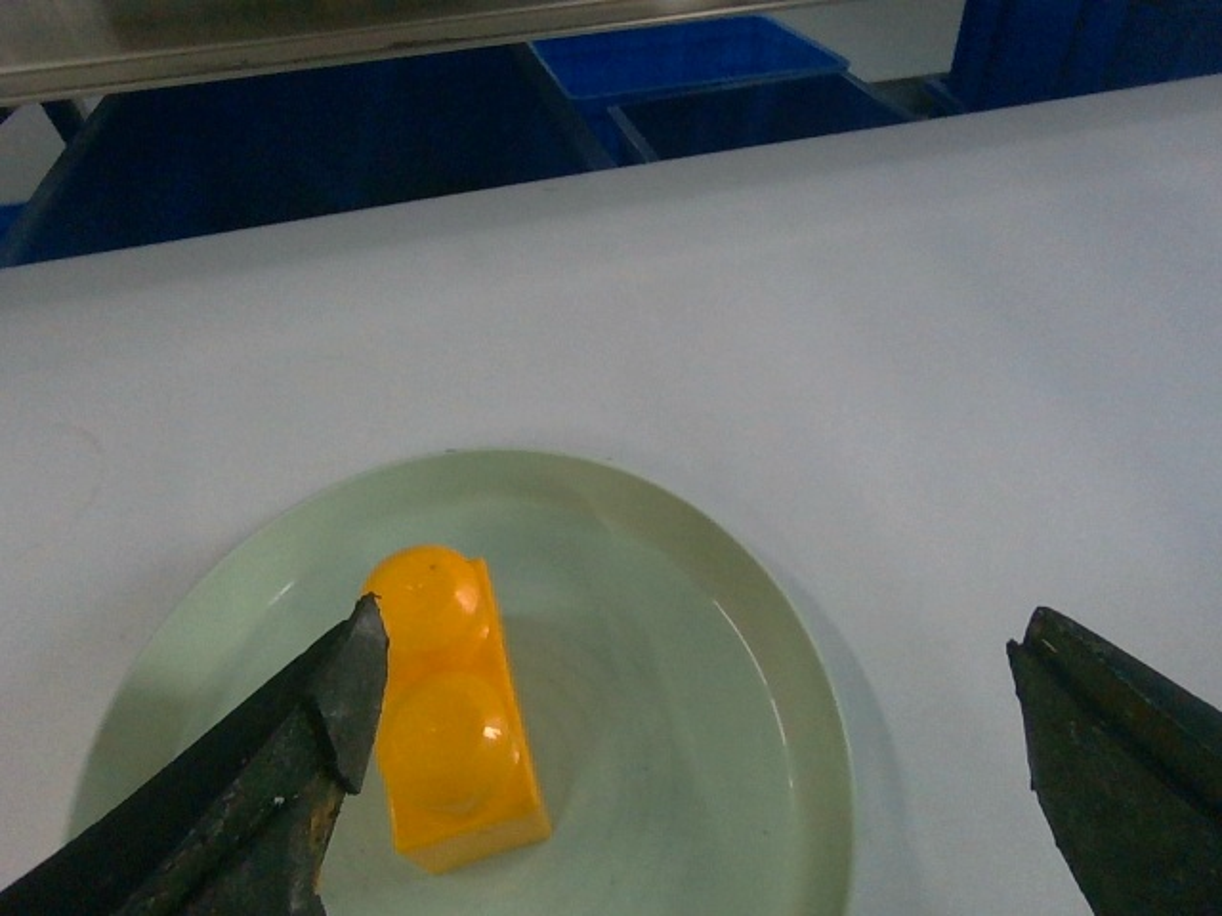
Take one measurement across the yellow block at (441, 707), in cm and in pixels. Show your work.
Physical size ≈ 7.4 cm
Opposite edges: (404, 550), (478, 860)
Size in the image = sqrt((478 - 404)^2 + (860 - 550)^2) = 319 px
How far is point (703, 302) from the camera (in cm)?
31.5
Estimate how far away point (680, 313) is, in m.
0.311
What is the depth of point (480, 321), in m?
0.307
